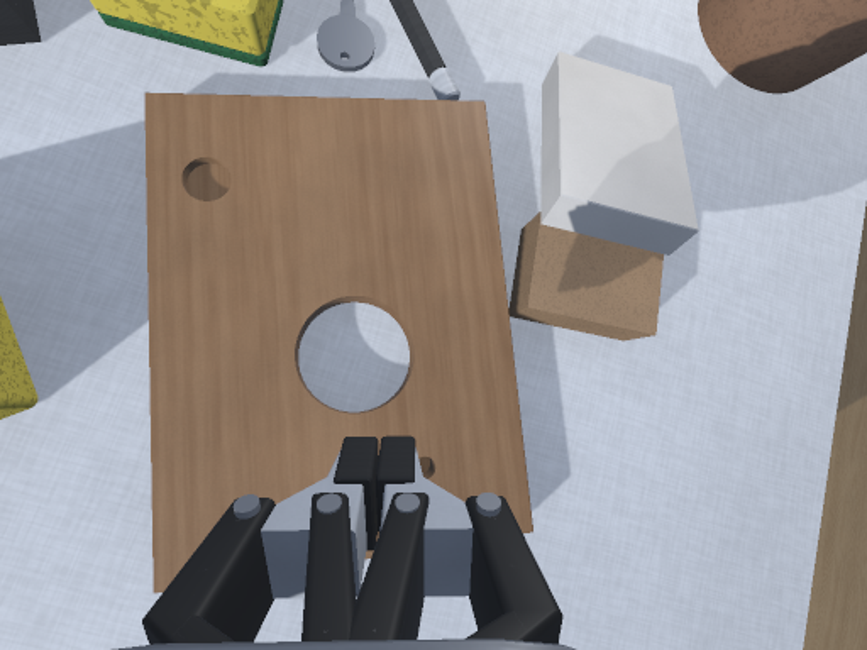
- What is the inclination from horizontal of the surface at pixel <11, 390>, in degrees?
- 90 deg
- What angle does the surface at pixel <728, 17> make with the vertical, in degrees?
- 6 deg
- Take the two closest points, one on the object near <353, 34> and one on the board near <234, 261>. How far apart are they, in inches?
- 0.8in
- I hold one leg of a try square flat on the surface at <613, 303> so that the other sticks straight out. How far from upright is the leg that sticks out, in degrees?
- 0 deg
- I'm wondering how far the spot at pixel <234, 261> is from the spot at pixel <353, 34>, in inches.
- 4.5in
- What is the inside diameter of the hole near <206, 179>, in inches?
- 0.7in
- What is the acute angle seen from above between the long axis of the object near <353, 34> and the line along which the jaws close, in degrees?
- 77 deg
